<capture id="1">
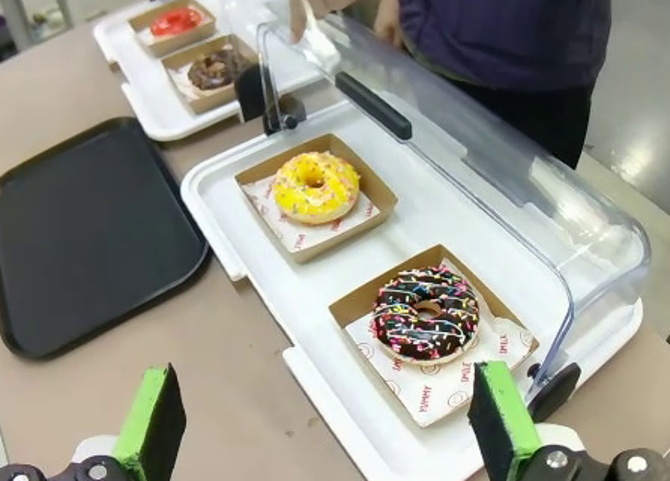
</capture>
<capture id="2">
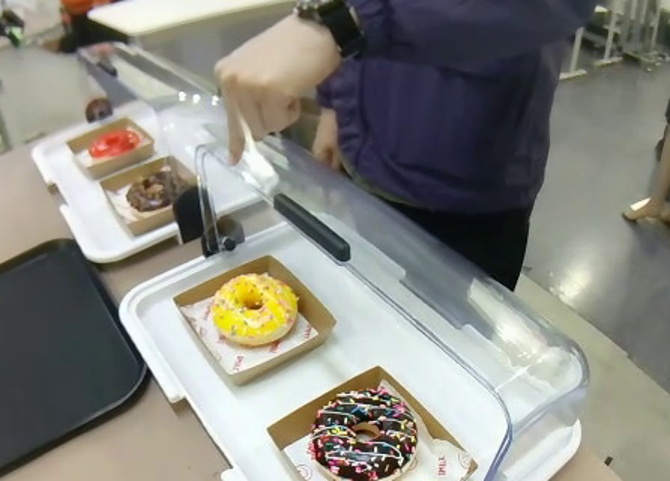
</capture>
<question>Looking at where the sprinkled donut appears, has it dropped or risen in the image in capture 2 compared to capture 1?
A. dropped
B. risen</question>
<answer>A.</answer>
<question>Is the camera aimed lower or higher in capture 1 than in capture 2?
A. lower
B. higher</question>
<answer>A.</answer>
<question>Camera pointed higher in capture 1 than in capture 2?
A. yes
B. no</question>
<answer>B.</answer>
